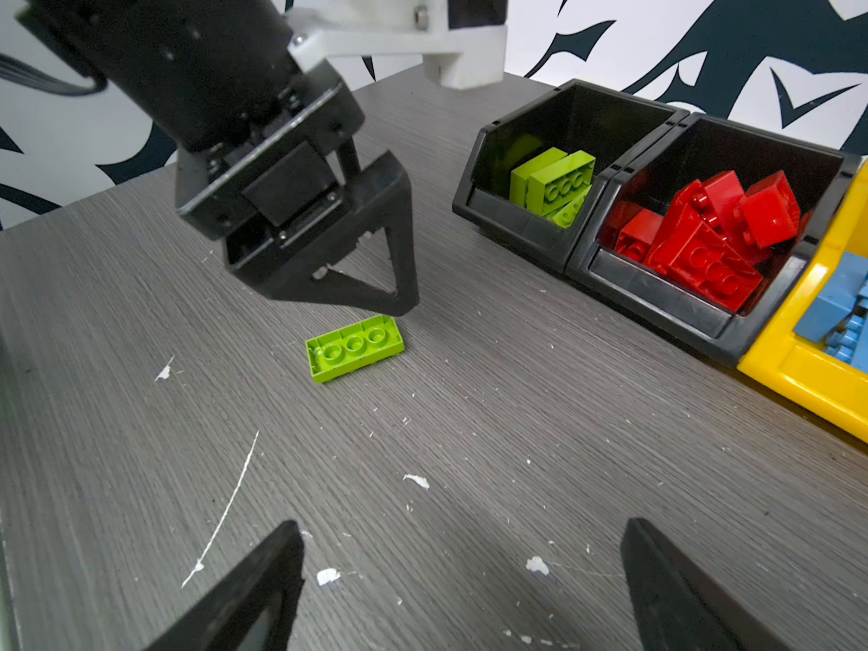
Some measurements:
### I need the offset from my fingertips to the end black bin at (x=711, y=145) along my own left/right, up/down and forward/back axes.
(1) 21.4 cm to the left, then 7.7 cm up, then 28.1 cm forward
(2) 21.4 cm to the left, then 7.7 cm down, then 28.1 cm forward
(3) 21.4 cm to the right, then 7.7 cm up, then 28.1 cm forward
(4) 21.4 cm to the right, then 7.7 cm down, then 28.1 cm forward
(3) 21.4 cm to the right, then 7.7 cm up, then 28.1 cm forward

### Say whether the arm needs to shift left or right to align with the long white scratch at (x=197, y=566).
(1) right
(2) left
(2) left

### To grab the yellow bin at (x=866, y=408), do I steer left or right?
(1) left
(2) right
(2) right

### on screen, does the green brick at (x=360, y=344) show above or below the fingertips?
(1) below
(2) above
(2) above

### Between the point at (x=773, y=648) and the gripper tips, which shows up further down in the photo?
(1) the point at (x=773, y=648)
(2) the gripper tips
(1) the point at (x=773, y=648)

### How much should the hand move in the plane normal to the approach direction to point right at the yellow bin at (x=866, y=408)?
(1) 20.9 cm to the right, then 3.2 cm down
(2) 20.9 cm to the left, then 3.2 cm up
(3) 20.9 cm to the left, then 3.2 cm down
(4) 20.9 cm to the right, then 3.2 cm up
(1) 20.9 cm to the right, then 3.2 cm down

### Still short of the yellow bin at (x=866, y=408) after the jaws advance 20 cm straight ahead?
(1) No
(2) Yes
(1) No

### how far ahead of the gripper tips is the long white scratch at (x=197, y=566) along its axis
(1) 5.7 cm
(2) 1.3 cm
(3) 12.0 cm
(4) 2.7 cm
(1) 5.7 cm

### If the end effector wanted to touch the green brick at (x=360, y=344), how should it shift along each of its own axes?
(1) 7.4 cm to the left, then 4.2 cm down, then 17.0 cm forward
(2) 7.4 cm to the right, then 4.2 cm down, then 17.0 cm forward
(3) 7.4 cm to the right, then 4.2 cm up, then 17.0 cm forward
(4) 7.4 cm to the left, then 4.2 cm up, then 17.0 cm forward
(1) 7.4 cm to the left, then 4.2 cm down, then 17.0 cm forward

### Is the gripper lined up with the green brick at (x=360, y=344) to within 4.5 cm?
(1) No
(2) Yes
(1) No

